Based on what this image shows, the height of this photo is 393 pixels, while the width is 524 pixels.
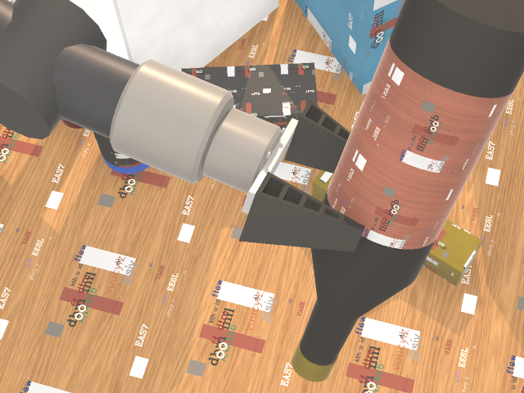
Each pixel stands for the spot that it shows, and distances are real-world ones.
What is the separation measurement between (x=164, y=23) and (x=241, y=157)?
0.416 meters

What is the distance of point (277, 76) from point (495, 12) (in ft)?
1.619

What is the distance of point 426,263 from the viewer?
91.0cm

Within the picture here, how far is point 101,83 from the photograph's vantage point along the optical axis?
55.3cm

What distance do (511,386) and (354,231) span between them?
0.420 m

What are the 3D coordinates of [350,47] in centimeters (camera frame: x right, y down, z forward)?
(9.8, -16.7, 98.3)

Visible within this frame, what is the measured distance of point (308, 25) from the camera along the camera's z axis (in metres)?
1.065

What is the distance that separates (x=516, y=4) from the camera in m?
0.484

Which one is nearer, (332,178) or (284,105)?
(332,178)

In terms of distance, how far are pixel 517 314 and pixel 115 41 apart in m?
0.554

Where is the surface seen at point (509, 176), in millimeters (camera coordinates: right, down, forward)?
(271, -22, 965)

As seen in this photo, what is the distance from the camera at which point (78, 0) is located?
1.083 meters

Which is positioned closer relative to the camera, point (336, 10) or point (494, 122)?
point (494, 122)

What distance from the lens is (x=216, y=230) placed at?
37.22 inches

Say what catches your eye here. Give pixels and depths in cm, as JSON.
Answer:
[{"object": "bottle", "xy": [410, 156], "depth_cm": 49.6}]

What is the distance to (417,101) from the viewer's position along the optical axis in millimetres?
480

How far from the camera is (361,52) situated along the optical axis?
37.78 inches
